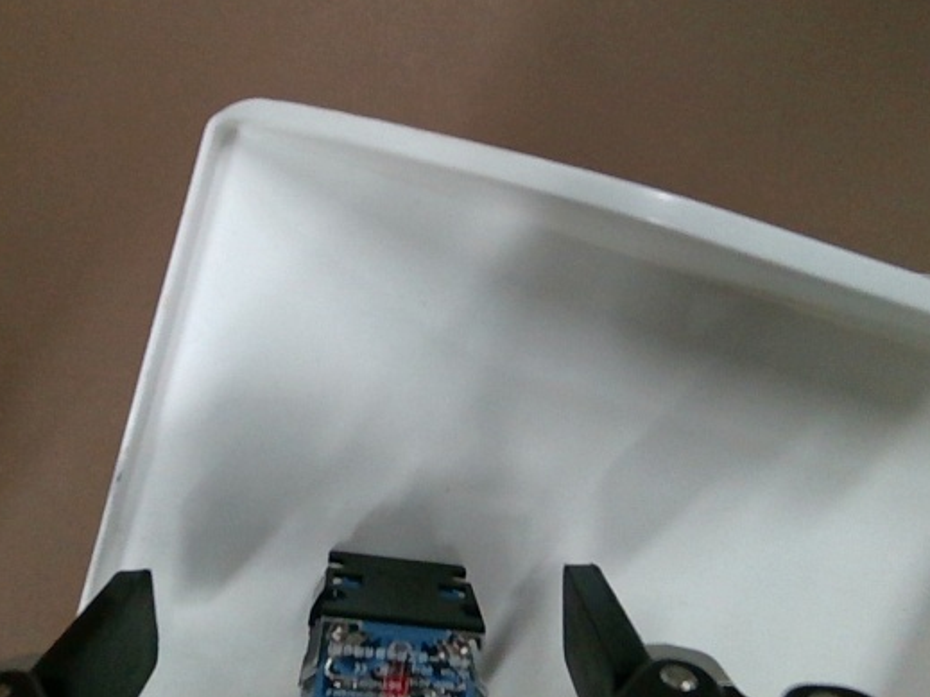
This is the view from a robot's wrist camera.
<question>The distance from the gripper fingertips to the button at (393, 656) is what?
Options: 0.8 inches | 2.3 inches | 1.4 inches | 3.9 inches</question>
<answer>0.8 inches</answer>
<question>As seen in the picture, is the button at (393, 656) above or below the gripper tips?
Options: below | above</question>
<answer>below</answer>
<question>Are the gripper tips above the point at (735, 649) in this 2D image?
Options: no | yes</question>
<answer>yes</answer>
